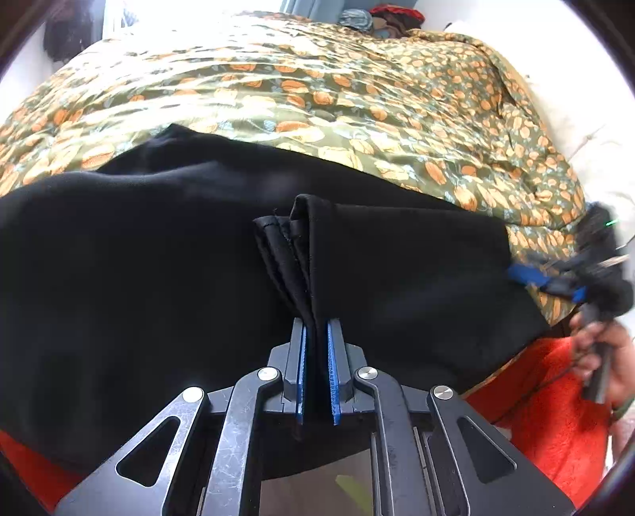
**Depth ordering question: the black pants seen at (158, 285) in front of the orange-leaf quilt seen at (357, 99) relative to the camera? Write 1 for yes and 0 for no.**
1

**Measure how far the spot at (438, 155) and the orange-leaf quilt seen at (357, 99) are from each other.**
Best guess: 17.1 cm.

**Checking: how far is the spot at (247, 229) from the black pants seen at (158, 285)?**
Somewhere around 6.3 cm.

